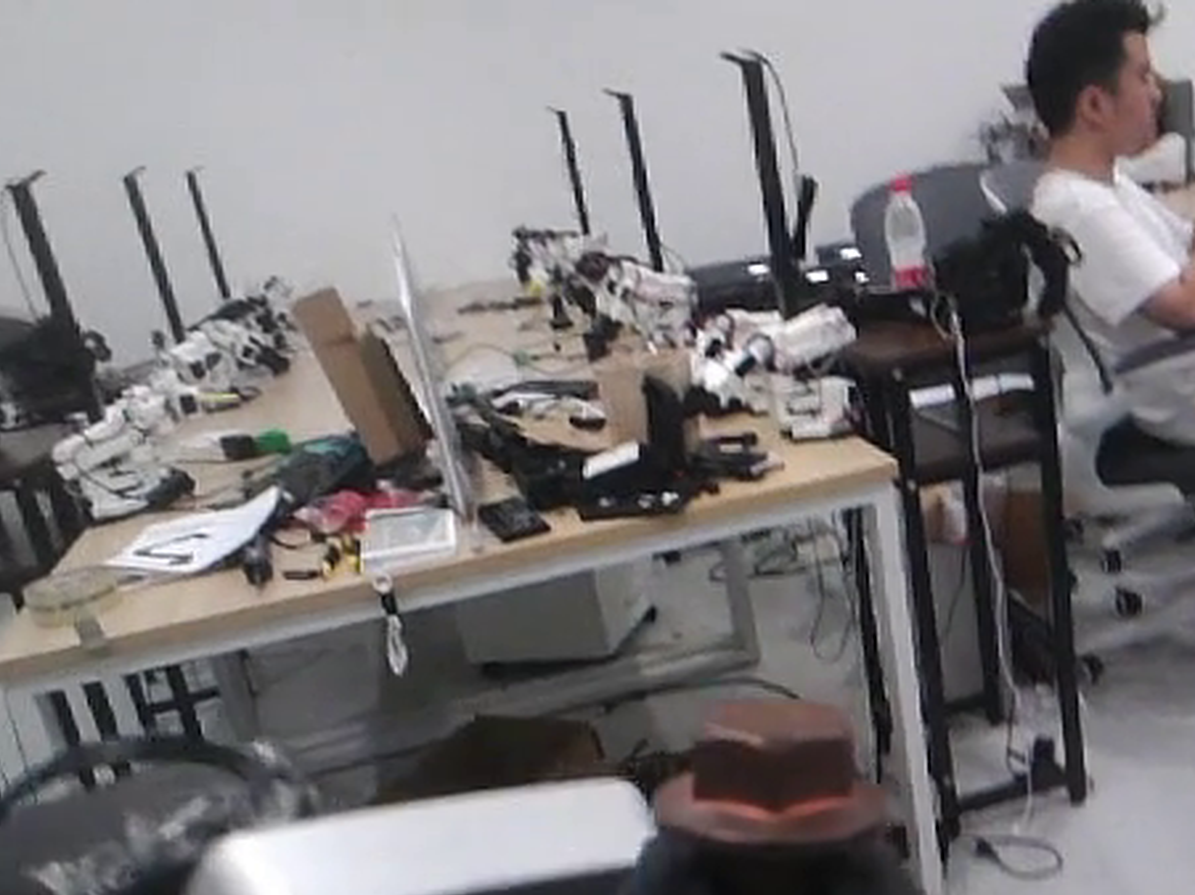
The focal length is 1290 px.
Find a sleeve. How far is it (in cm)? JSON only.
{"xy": [1124, 266], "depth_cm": 222.6}
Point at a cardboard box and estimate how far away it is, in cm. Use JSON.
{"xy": [366, 377], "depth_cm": 217.1}
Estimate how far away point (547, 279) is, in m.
3.641
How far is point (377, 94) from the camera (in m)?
3.836
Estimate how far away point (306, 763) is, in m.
2.915
